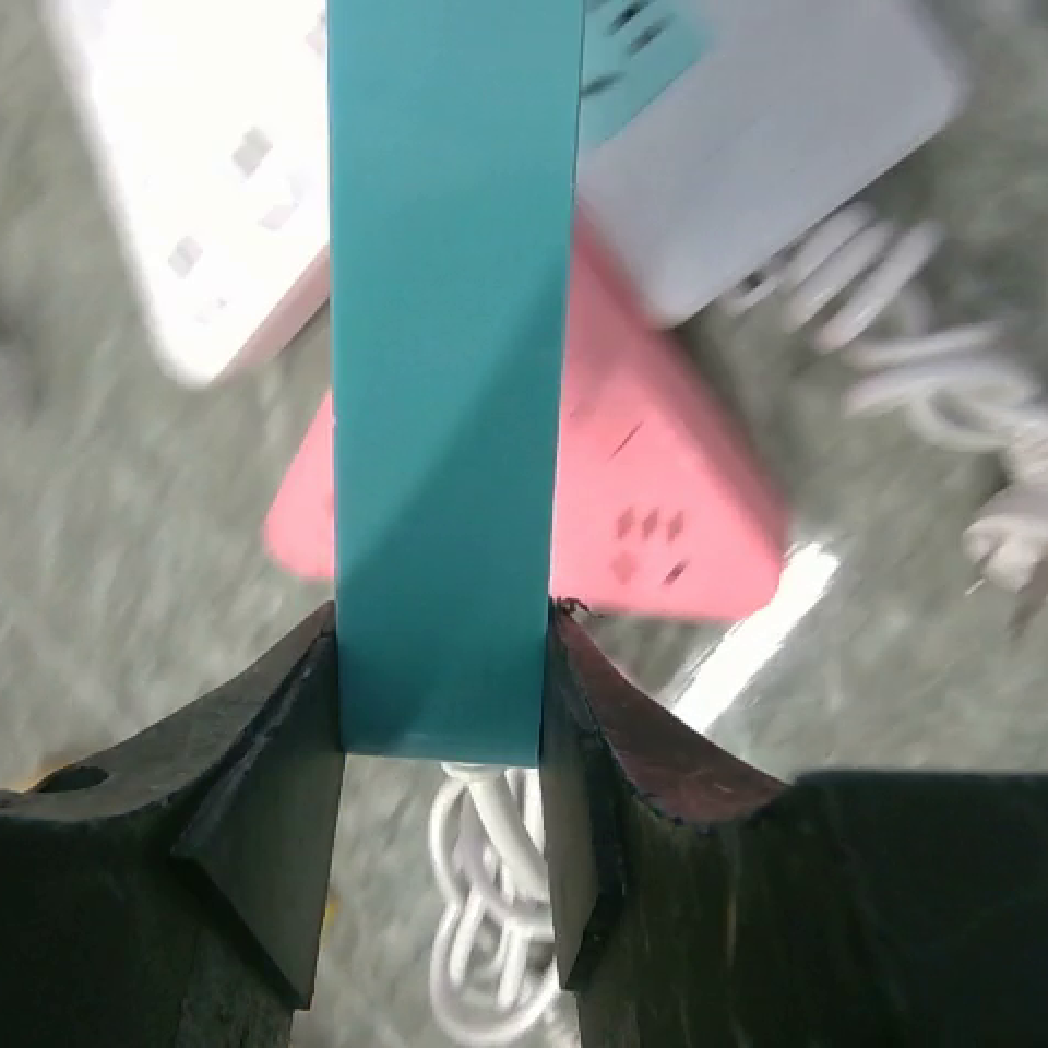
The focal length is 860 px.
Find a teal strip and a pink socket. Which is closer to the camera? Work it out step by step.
Teal strip: at (453, 328), depth ≈ 11.2 cm
Pink socket: at (675, 536), depth ≈ 22.0 cm
Compare the depths: 11.2 < 22.0
Closer: teal strip
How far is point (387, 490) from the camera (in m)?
0.119
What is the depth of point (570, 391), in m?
0.209
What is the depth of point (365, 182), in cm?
10.7
